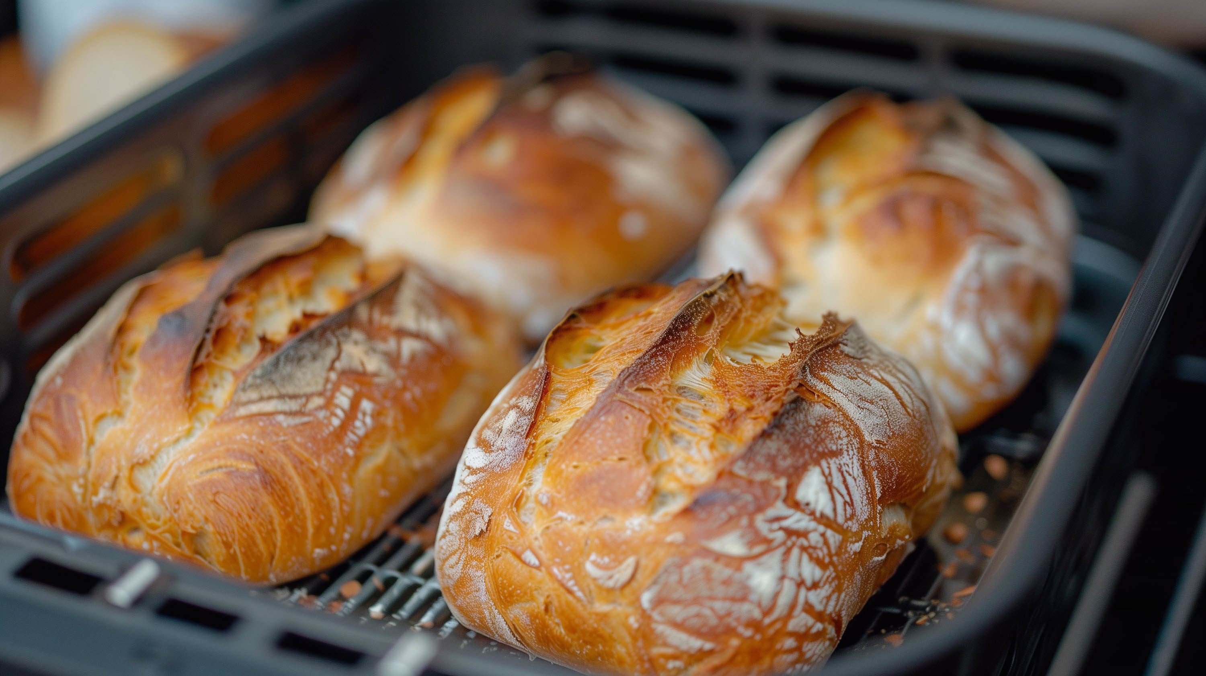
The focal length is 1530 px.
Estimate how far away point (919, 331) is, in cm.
36.4
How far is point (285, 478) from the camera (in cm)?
32.3
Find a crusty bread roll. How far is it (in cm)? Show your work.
Position in the image: (531, 185)
Edge pixels: (317, 192), (722, 185)
Apparent size = sqrt((722 - 317)^2 + (192 - 185)^2) = 405 px
Physical size: about 11.1 cm
Depth = focal length * physical size / apparent size = 1530 * 11.1 / 405 = 41.9 cm
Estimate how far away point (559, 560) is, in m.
0.294
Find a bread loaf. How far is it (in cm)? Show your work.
Position in the image: (258, 405)
Edge pixels: (9, 470), (515, 340)
Apparent size = sqrt((515 - 9)^2 + (470 - 340)^2) = 522 px
Physical size: about 11.3 cm
Depth = focal length * physical size / apparent size = 1530 * 11.3 / 522 = 33.1 cm
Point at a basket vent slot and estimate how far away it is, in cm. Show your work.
Position in the image: (95, 215)
Edge pixels: (9, 272), (182, 159)
Apparent size = sqrt((182 - 9)^2 + (272 - 159)^2) = 207 px
Physical size: about 5.2 cm
Depth = focal length * physical size / apparent size = 1530 * 5.2 / 207 = 38.4 cm
